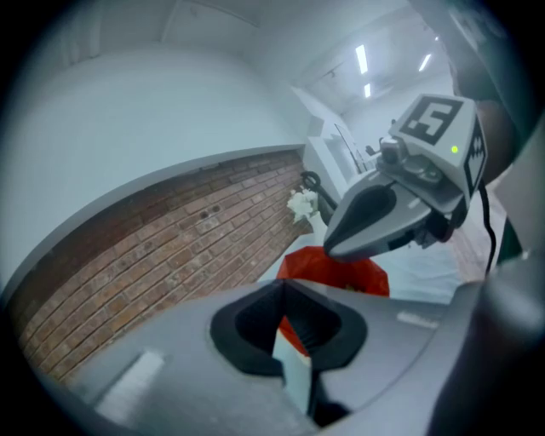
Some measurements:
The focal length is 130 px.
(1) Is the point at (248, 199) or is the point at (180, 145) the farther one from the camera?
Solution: the point at (248, 199)
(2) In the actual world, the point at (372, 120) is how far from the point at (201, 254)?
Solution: ~6397 millimeters
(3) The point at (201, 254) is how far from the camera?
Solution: ~537 millimeters
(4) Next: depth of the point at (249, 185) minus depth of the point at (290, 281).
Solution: ~705 millimeters
